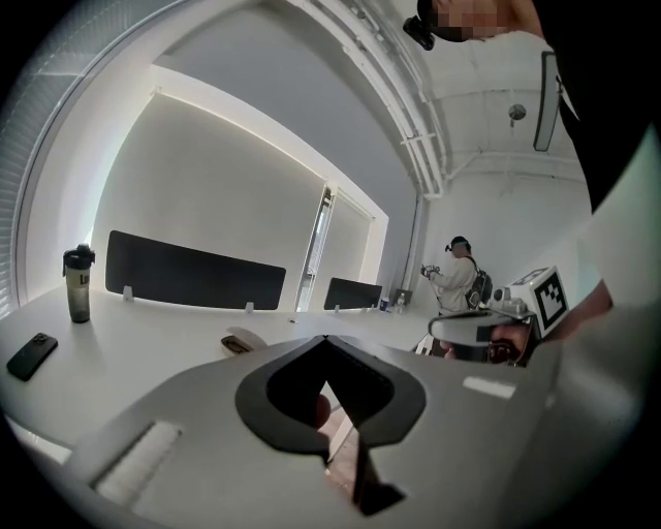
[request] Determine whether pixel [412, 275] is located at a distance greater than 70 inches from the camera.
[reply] yes
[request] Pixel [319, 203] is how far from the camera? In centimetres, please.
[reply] 119.5 centimetres
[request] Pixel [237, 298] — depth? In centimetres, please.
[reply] 64.7 centimetres
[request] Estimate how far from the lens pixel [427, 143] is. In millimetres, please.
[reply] 1593 millimetres
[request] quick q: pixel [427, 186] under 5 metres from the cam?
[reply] yes
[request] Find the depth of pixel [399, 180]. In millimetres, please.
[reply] 2000 millimetres
